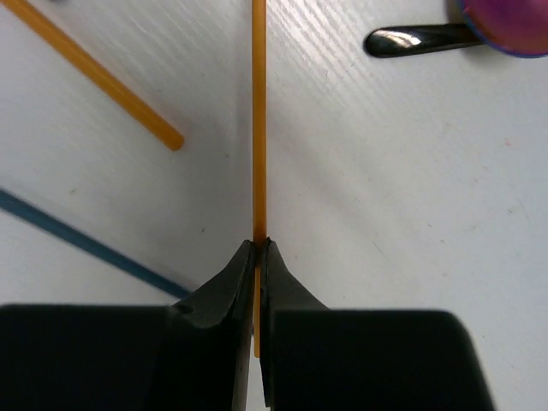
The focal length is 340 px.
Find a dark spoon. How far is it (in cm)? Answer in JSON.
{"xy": [419, 38], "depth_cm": 13.1}
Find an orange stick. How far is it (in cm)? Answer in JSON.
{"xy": [257, 128], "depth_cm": 14.2}
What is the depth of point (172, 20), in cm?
12.3
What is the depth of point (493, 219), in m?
0.18
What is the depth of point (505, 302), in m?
0.21
